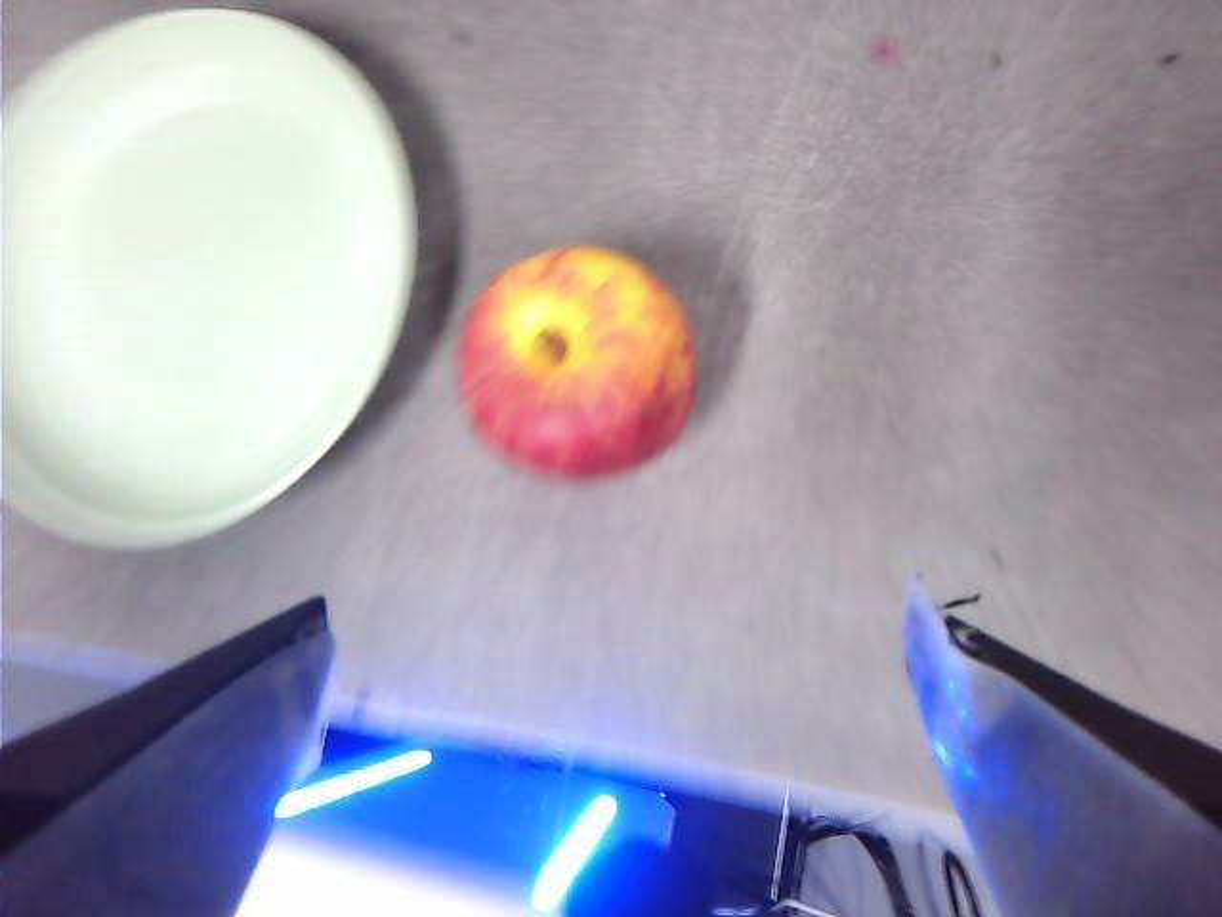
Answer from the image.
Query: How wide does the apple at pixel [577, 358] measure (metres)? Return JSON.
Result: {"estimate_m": 0.072}
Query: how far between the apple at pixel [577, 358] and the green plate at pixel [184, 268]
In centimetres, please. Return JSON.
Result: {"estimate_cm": 20.0}
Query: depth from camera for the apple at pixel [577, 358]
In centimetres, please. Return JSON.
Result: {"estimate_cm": 25.1}
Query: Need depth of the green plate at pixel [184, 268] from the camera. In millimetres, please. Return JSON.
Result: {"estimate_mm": 352}
